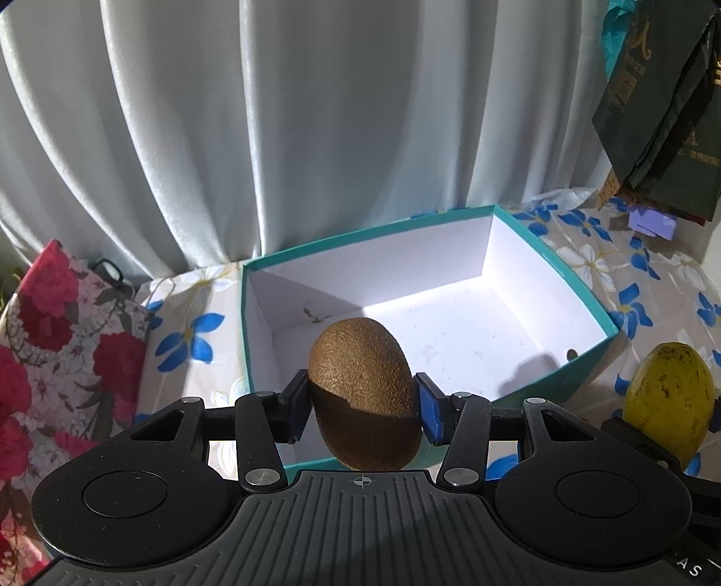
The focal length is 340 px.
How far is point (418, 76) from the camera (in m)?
0.375
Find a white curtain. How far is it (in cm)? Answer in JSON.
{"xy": [271, 135], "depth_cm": 36.1}
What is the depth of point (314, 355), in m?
0.135
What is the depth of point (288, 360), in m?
0.358
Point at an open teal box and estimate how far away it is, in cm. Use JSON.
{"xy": [581, 361], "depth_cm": 21.4}
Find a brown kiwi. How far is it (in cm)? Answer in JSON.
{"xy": [361, 374], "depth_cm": 12.3}
